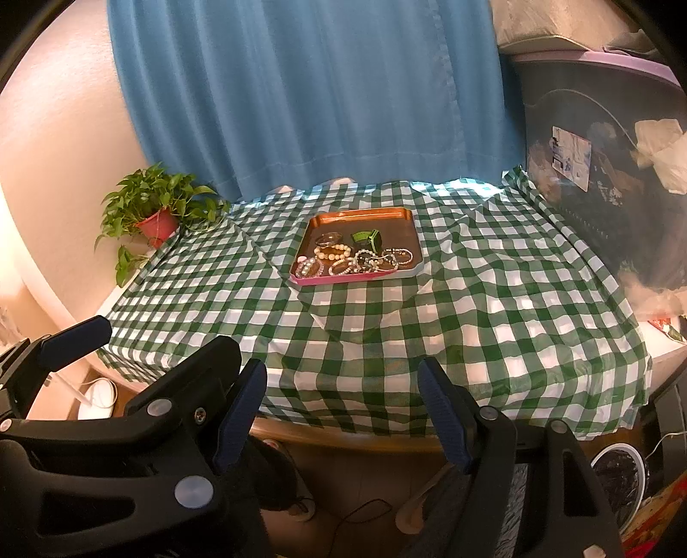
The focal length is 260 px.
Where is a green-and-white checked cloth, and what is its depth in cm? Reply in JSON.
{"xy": [523, 316], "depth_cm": 33.4}
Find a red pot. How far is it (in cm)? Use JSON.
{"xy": [158, 227], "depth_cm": 67.9}
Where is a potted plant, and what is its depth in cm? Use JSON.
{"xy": [153, 202], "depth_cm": 65.9}
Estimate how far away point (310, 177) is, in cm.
77.4
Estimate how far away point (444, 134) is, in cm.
57.3
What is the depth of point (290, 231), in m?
0.639
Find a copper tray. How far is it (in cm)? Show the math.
Position in the image: (394, 223)
Edges: (298, 250), (418, 240)
Size in the image = √((418 - 298)² + (250 - 240)²) = 120 px
Real size ≈ 25.6 cm
Depth = focal length × real size / size in the image = 260 × 25.6 / 120 = 55.5 cm
